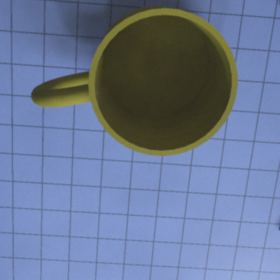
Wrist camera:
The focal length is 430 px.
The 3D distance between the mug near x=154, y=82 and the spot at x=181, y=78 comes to 1.8 centimetres.
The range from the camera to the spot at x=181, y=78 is 28.6 centimetres.
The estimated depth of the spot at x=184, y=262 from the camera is 33.6 centimetres.
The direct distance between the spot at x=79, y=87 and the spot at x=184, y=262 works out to 17.7 centimetres.
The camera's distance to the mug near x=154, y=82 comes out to 28.7 centimetres.
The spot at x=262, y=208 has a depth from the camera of 32.3 centimetres.
